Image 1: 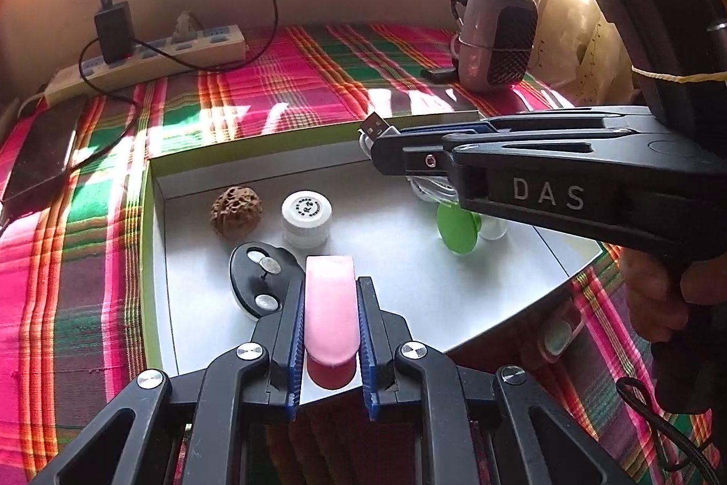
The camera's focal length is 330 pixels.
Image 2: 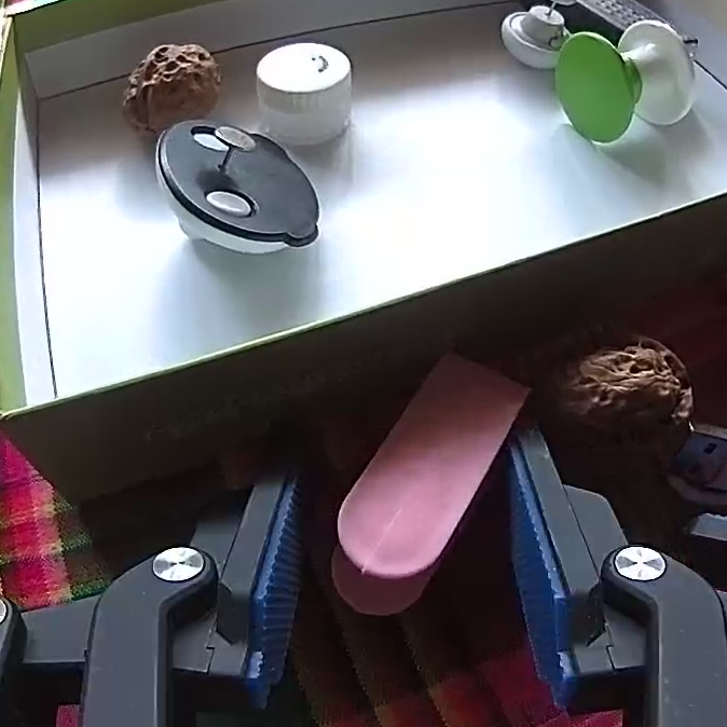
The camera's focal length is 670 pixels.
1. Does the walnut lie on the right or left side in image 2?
left
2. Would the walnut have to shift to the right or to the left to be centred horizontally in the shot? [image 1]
right
